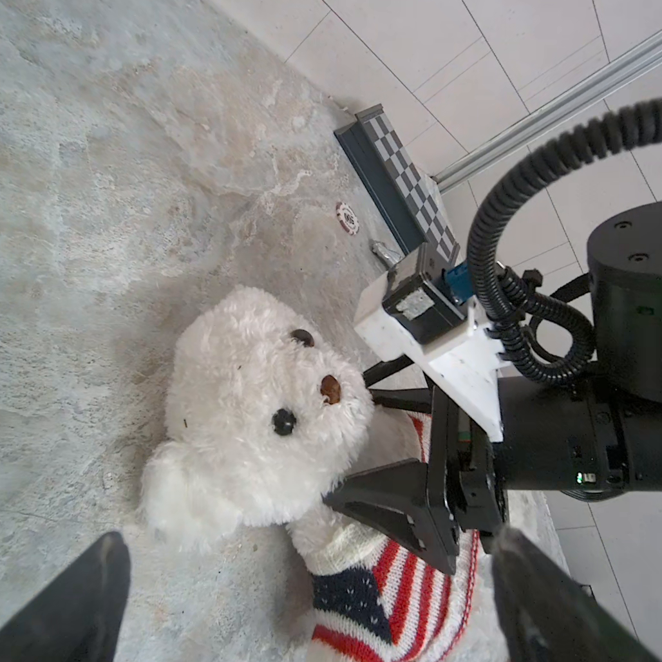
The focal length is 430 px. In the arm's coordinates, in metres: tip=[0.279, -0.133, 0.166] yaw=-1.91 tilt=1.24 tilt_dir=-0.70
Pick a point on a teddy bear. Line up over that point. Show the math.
Teddy bear: at (272, 415)
Going straight down, the gripper lands at: (37, 599)
Gap right in the image ≈ 0.063 m
Gap up in the image ≈ 0.072 m
Image right, in the arm's axes = (cos(yaw), sin(yaw)) = (cos(-1.91), sin(-1.91)) = (-0.333, -0.943)
Image up, in the arm's axes = (-sin(yaw), cos(yaw)) = (0.943, -0.333)
Move = gap right * image right + gap up * image up = 0.063 * (-0.333, -0.943) + 0.072 * (0.943, -0.333) = (0.047, -0.083) m
New position = tip + move = (0.279, -0.133) + (0.047, -0.083) = (0.326, -0.216) m
Length of the move = sqrt(0.047^2 + (-0.083)^2) = 0.095 m
Lined up before moving (within 0.02 m)? 0.095 >= 0.02, so no
